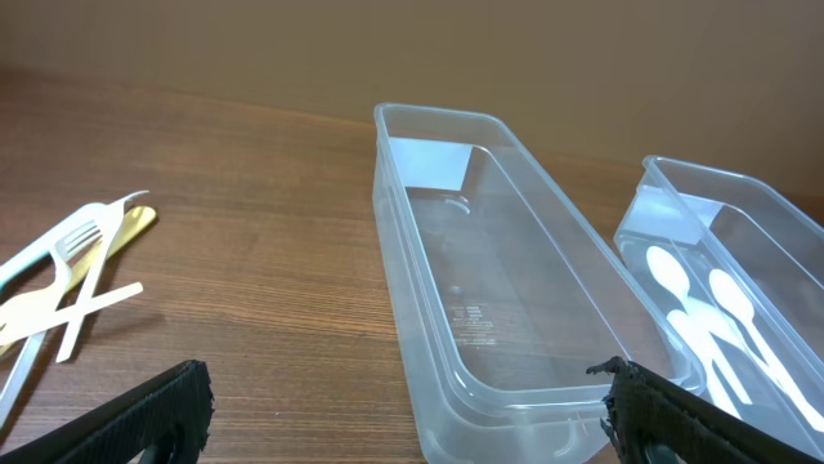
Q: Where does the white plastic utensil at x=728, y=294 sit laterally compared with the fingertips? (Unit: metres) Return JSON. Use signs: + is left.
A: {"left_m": -0.303}
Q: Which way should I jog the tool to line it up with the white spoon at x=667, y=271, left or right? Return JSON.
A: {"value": "right"}
